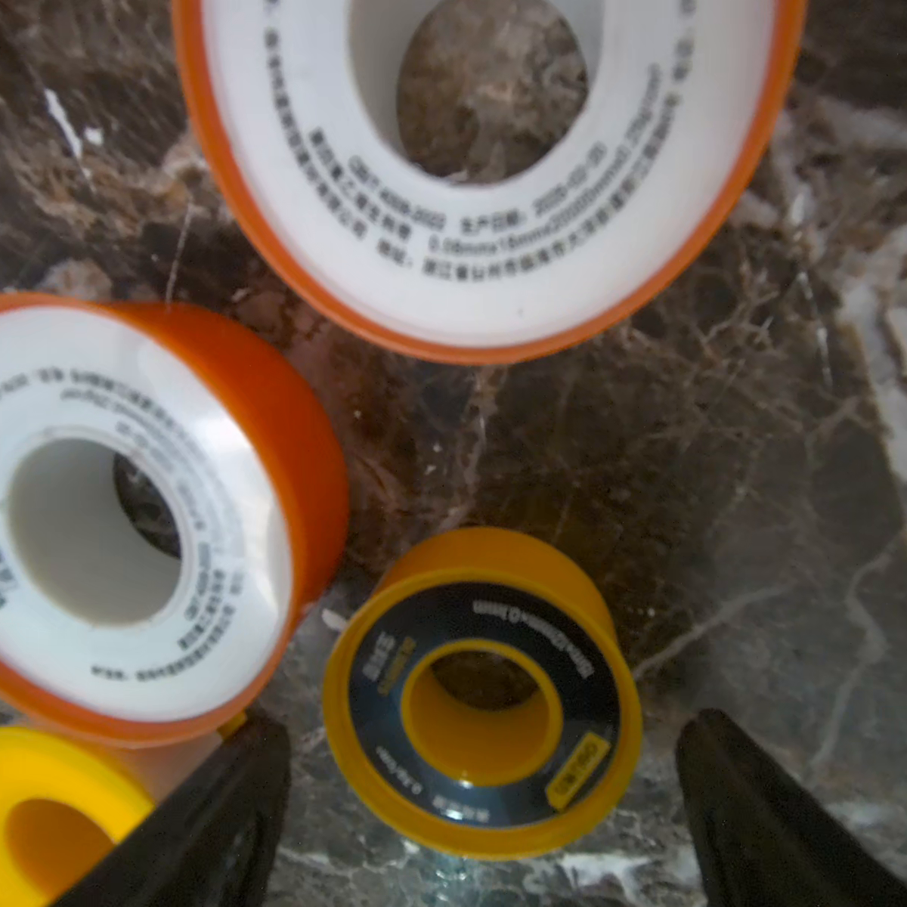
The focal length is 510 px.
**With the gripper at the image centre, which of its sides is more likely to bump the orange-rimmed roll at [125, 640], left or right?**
left

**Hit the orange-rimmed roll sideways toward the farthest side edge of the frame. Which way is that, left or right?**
right

